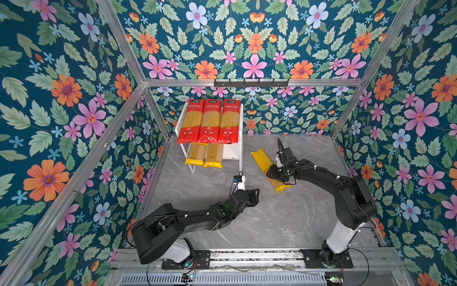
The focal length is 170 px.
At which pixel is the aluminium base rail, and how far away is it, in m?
(128, 267), 0.746 m
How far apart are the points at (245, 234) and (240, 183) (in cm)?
25.7
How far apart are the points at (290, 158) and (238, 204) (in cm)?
30.3
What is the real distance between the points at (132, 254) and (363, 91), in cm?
142.8
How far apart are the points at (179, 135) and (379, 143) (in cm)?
96.3
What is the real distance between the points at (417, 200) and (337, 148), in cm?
56.8
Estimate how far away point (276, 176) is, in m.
0.851
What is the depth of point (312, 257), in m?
0.755
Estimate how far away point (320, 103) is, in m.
1.073
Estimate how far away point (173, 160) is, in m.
1.105
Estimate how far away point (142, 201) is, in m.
0.984
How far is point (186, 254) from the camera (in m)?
0.626
